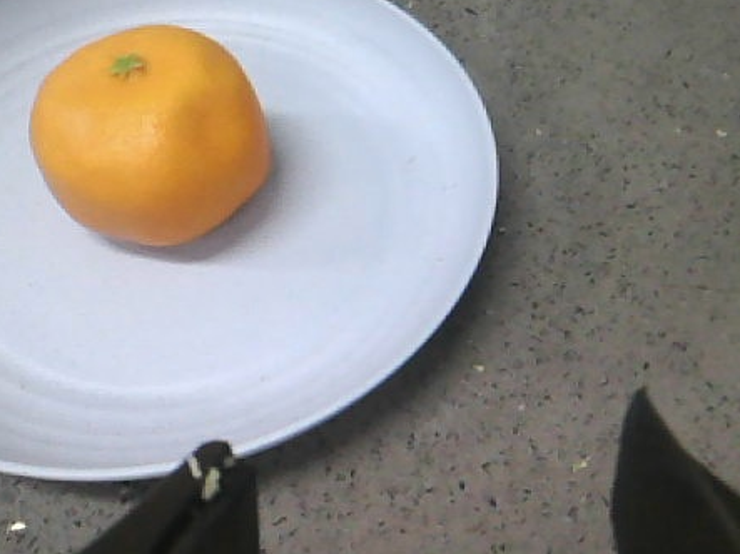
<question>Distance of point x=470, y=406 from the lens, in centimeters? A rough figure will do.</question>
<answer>It's roughly 26 centimeters from the lens.</answer>
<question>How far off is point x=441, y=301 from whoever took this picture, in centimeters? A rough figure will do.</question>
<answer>Roughly 25 centimeters from the viewpoint.</answer>
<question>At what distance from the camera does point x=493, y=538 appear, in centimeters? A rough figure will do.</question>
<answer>Approximately 23 centimeters.</answer>
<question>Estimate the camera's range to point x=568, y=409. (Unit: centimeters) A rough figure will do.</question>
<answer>I'd estimate 26 centimeters.</answer>
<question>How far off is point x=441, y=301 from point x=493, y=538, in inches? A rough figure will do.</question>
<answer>Approximately 3 inches.</answer>
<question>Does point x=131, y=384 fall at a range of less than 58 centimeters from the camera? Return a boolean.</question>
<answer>true</answer>
